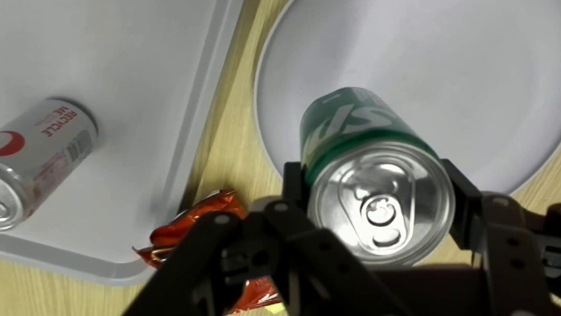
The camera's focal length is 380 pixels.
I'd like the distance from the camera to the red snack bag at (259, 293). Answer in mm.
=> 381
